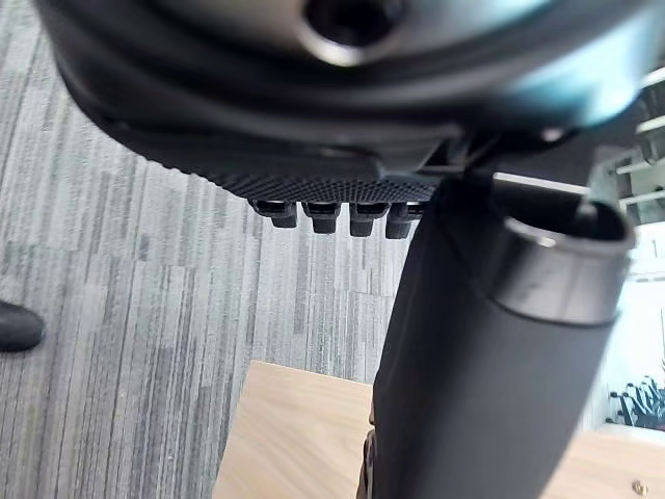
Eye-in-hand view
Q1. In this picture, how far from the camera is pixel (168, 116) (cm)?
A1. ~5 centimetres.

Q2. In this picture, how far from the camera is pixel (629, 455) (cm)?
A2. ~21 centimetres.

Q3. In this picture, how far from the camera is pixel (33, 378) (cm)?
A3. ~47 centimetres.

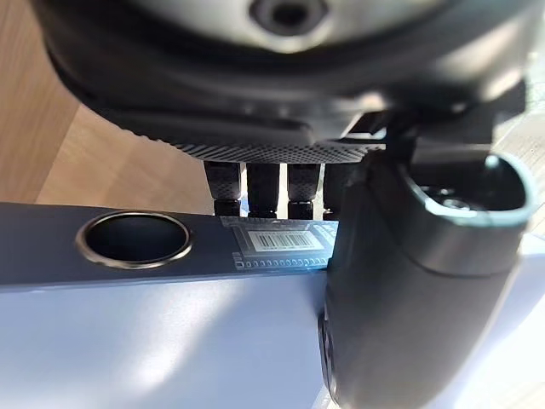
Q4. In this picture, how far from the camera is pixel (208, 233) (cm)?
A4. ~9 centimetres.

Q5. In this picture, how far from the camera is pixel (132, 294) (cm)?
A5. ~7 centimetres.

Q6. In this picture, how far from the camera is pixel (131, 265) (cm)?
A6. ~7 centimetres.

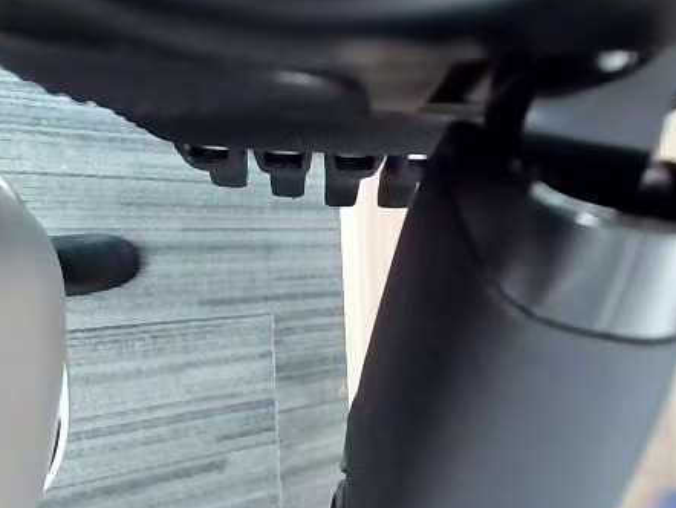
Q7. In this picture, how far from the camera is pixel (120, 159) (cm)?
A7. ~56 centimetres.

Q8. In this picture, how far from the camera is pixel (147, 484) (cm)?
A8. ~58 centimetres.

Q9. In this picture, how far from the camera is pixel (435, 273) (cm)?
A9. ~6 centimetres.

